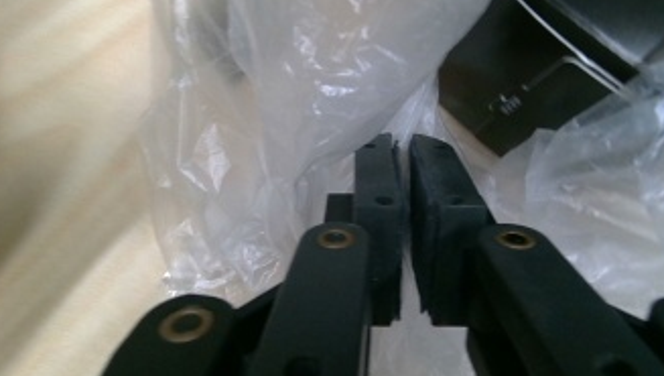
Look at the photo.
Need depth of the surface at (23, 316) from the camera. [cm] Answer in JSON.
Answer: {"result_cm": 11.3}
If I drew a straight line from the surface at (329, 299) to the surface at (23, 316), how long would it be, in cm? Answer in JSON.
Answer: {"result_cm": 9.1}
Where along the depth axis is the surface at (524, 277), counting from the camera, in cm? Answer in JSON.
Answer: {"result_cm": 6.4}
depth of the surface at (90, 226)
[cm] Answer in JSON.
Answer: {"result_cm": 11.6}
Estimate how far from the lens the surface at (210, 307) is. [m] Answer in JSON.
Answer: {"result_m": 0.065}
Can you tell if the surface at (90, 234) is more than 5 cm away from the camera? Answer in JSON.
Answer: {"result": true}
